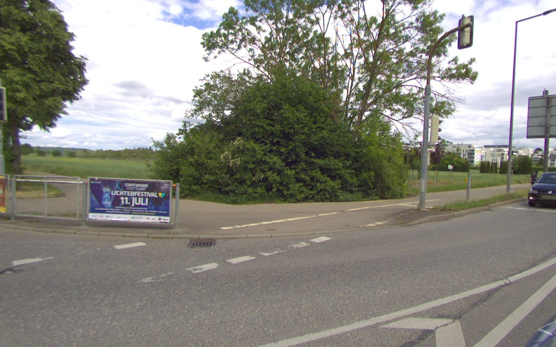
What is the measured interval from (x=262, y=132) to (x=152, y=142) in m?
5.84

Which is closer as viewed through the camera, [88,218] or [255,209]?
[88,218]

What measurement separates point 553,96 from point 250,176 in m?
27.6

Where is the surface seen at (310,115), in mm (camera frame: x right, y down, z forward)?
(1373, -2356, 13546)

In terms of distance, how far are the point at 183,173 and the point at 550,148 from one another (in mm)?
29344

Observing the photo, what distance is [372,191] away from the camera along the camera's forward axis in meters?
16.7

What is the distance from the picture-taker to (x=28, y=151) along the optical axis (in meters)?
15.9

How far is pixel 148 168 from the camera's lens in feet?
49.8

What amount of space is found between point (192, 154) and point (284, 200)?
185 inches

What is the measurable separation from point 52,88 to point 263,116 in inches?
364

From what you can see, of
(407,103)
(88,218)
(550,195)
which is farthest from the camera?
(407,103)

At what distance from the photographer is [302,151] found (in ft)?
43.4

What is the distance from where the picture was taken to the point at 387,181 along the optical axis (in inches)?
652

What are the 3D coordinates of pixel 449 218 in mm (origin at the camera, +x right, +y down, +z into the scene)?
(5153, 1284, 9606)

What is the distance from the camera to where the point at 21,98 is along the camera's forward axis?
13135mm

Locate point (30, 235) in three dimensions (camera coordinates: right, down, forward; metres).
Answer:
(-4.86, 1.17, 6.55)

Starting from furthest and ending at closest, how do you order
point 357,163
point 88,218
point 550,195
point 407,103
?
1. point 407,103
2. point 357,163
3. point 550,195
4. point 88,218

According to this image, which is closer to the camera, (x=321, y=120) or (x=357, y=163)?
(x=321, y=120)

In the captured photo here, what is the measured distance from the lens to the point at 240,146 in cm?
1327

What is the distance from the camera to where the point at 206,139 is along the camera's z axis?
13297 mm

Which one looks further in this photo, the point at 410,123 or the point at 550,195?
the point at 410,123

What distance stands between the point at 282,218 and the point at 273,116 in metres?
5.94

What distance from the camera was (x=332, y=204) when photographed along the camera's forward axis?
12.7 meters
